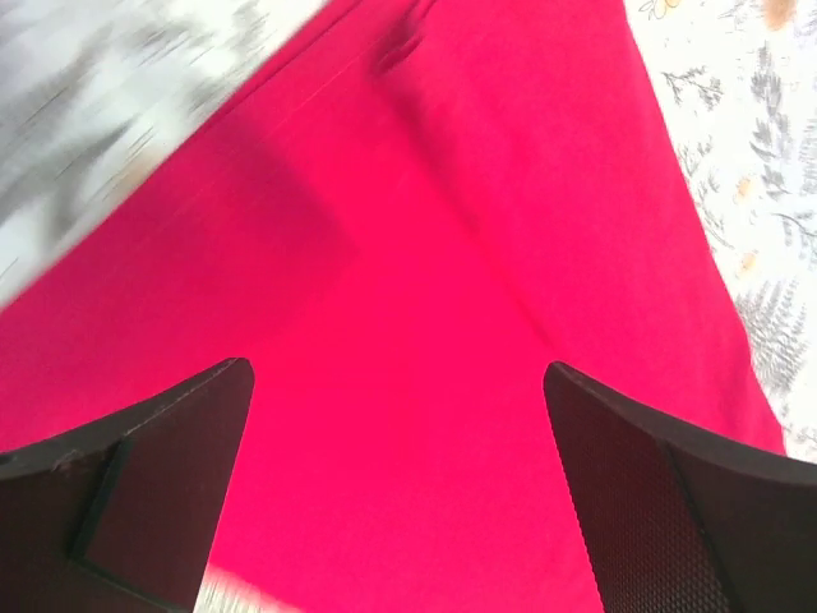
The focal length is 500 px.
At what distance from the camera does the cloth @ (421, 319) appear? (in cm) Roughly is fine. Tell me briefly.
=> Depth: 25 centimeters.
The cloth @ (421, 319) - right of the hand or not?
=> yep
